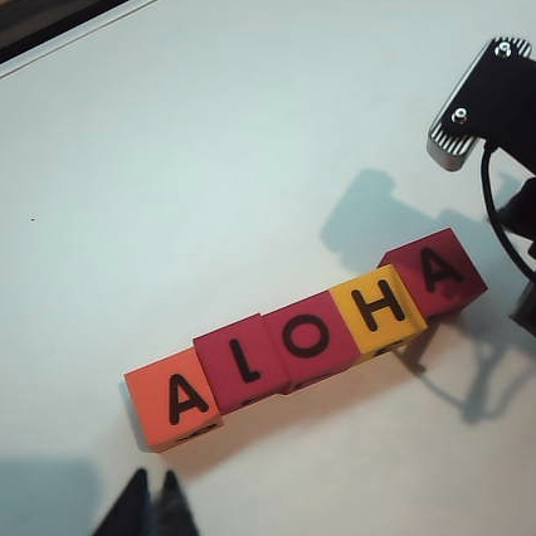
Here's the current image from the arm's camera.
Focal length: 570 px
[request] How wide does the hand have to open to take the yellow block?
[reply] About 5 centimeters
